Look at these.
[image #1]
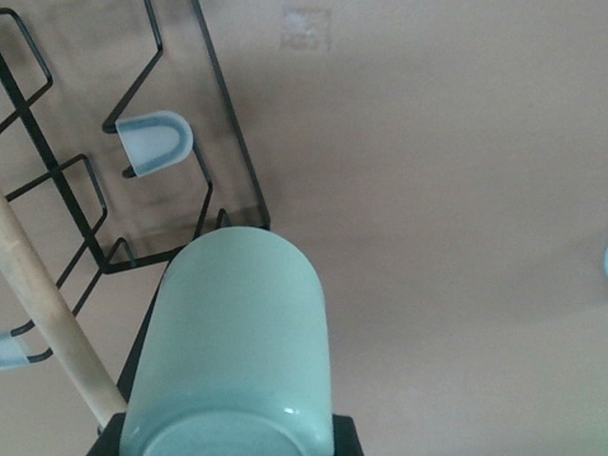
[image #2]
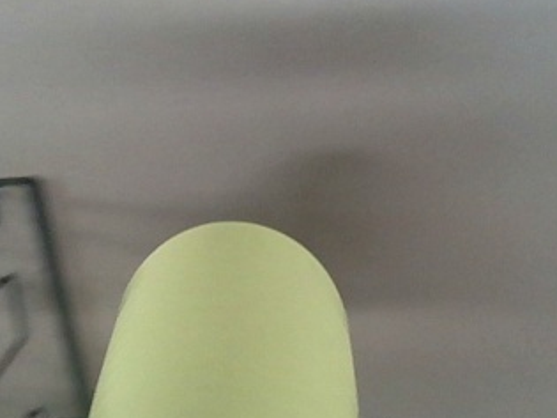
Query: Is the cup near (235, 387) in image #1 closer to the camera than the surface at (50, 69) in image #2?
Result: Yes.
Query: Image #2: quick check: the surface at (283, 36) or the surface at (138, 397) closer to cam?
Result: The surface at (138, 397).
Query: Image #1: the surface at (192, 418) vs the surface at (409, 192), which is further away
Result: The surface at (409, 192).
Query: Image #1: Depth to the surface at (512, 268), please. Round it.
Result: 38cm.
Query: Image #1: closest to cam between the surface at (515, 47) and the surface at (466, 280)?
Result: The surface at (515, 47).
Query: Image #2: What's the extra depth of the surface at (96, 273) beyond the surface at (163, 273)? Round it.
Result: 20cm.
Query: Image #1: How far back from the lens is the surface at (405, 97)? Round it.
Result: 32cm.
